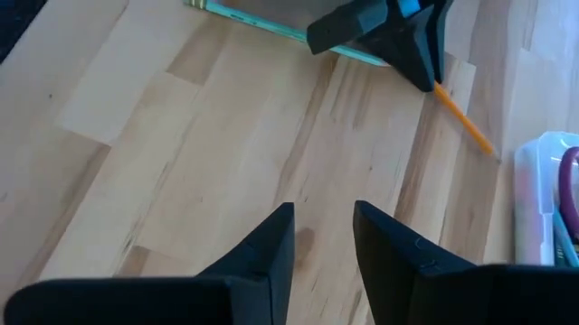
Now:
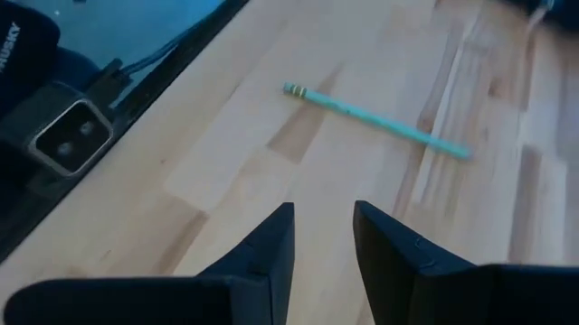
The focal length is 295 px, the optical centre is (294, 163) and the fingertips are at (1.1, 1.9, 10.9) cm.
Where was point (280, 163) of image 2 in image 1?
[182, 88]
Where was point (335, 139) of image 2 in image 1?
[241, 56]
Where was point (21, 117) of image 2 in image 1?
out of view
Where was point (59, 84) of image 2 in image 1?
out of view
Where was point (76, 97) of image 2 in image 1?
out of view
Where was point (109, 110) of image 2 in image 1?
out of view
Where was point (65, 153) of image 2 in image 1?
out of view
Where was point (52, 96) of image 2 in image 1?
out of view
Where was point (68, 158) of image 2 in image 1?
out of view
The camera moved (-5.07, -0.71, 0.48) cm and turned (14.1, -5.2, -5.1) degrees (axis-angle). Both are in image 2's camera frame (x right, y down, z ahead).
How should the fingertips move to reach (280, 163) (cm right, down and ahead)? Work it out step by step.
Same point in image 1: (182, 88)
Lens distortion: small
Corrected for the turn = (182, 88) rotated by (-14.1, 5.2, 5.1) degrees = (218, 155)
Shift in x = 218 - 280 = -62 px
Pixels from centre = 218 - 294 = -76 px
Depth = (focal length × move right - pixels from centre × move ahead) / shift = (295 × (-5.07) - (-76) × 0.48) / (-62) = (-1495.65 - (-36.48)) / (-62) = -1459.17 / (-62) = 23.5 cm
Right of the camera = (x - centre x) × depth / focal length = (280 - 294) × 23.5 / 295 = -1.1 cm
Down from the camera = (y - centre y) × depth / focal length = (163 - 163) × 23.5 / 295 = 0.0 cm
Offset = (right, down, depth) - fingertips = (-1.1, 0.0, 23.5) - (1.1, 1.9, 10.9) = (-2.2, -1.9, 12.6) cm
Between the fingers? no
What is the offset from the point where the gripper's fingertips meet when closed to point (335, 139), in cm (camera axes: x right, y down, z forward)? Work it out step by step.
Same point in image 1: (241, 56)
Lens distortion: small
Corrected for the turn = (241, 56) rotated by (-14.1, 5.2, 5.1) degrees = (276, 131)
Shift in x = 276 - 335 = -59 px
Pixels from centre = 276 - 294 = -18 px
Depth = (focal length × move right - pixels from centre × move ahead) / shift = (295 × (-5.07) - (-18) × 0.48) / (-59) = (-1495.65 - (-8.64)) / (-59) = -1487.01 / (-59) = 25.2 cm
Right of the camera = (x - centre x) × depth / focal length = (335 - 294) × 25.2 / 295 = 3.5 cm
Down from the camera = (y - centre y) × depth / focal length = (139 - 163) × 25.2 / 295 = -2.1 cm
Offset = (right, down, depth) - fingertips = (3.5, -2.1, 25.2) - (1.1, 1.9, 10.9) = (2.4, -4.0, 14.3) cm
Between the fingers? no
